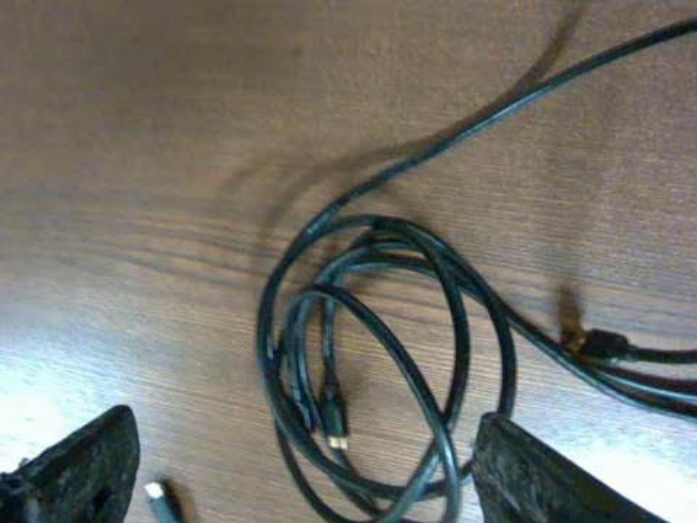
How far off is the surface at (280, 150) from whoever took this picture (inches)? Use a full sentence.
Along the camera's viewing axis, the surface at (280, 150) is 10.6 inches out.
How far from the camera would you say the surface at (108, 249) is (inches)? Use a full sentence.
The estimated depth of the surface at (108, 249) from the camera is 11.1 inches.
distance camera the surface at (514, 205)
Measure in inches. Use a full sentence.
The camera sees the surface at (514, 205) at a depth of 10.1 inches.
